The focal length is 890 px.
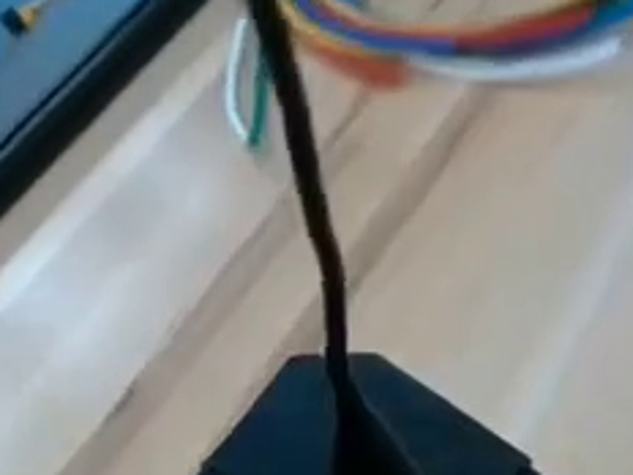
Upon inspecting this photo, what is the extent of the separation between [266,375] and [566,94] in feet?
0.49

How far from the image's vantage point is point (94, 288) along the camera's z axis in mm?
350

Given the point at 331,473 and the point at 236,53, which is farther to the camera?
the point at 236,53

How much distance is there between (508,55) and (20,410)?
9.01 inches

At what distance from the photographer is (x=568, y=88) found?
1.089 ft

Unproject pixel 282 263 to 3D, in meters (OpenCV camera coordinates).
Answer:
(-0.013, 0.009, 0.321)

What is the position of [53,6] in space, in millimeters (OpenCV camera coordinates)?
(-854, -745, 2800)

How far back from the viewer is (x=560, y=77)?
0.34m

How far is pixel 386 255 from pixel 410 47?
0.11 meters

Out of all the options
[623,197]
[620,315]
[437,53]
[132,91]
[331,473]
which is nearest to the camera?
[331,473]

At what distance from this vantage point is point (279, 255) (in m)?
0.33

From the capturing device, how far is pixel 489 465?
0.246 ft

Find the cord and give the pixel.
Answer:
[304,167]

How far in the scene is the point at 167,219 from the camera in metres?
0.36

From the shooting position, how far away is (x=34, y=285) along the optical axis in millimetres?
364

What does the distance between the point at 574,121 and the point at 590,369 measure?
0.343 ft

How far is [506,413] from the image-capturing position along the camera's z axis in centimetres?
24.8
